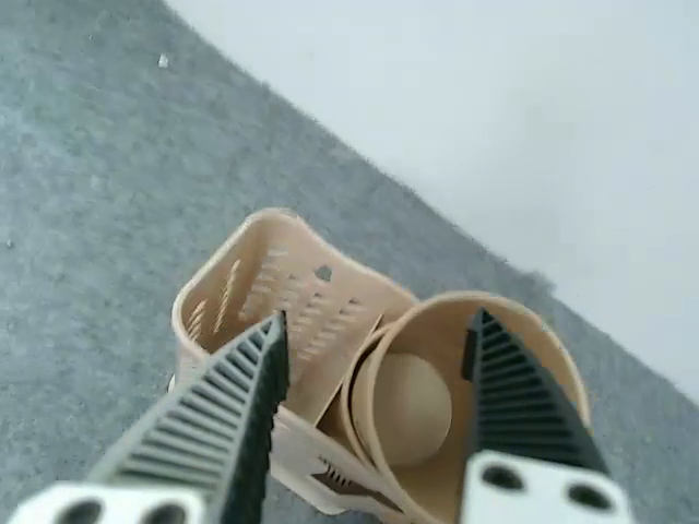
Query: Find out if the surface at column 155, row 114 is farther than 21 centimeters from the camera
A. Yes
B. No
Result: A
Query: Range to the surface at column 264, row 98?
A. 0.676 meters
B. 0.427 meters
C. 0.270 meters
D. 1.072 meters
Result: B
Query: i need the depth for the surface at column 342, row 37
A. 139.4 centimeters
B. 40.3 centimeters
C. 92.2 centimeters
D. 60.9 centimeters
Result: B
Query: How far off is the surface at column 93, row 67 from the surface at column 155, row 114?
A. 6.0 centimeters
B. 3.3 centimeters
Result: A
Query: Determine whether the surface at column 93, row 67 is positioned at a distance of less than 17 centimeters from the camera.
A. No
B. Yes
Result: A
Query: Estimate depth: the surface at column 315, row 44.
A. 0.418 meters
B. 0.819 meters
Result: A
